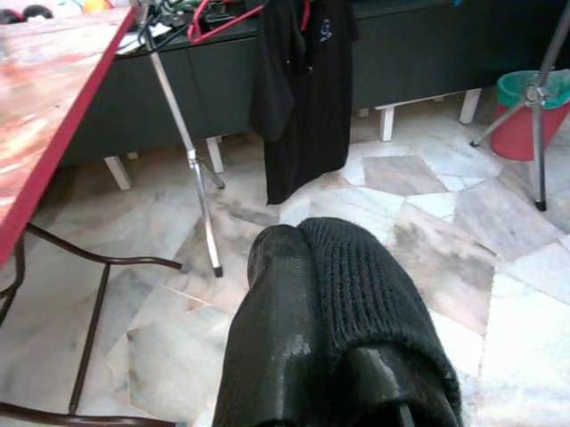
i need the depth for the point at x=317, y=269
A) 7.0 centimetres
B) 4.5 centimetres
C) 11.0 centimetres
A
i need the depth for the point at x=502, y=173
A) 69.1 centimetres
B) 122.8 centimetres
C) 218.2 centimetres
B
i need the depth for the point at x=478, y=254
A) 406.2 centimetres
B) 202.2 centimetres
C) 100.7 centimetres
C
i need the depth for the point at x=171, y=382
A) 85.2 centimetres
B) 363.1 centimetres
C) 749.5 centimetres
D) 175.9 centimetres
A
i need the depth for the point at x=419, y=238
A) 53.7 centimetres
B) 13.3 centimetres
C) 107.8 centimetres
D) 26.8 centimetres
C
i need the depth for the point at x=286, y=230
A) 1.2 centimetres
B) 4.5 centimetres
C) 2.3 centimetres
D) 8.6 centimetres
D
